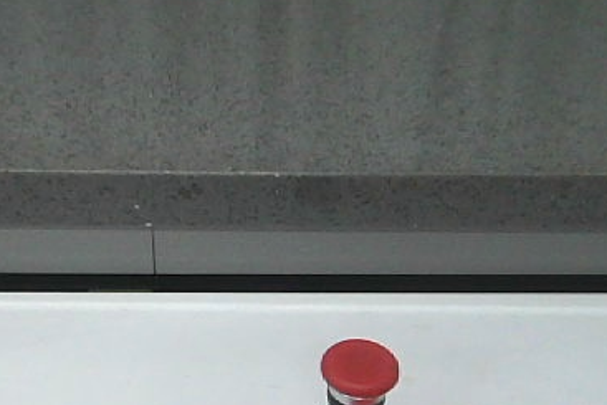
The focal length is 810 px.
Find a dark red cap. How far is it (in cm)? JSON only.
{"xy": [359, 366], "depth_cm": 39.6}
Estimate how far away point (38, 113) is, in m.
0.547
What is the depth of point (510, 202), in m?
0.501
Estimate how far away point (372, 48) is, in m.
0.637
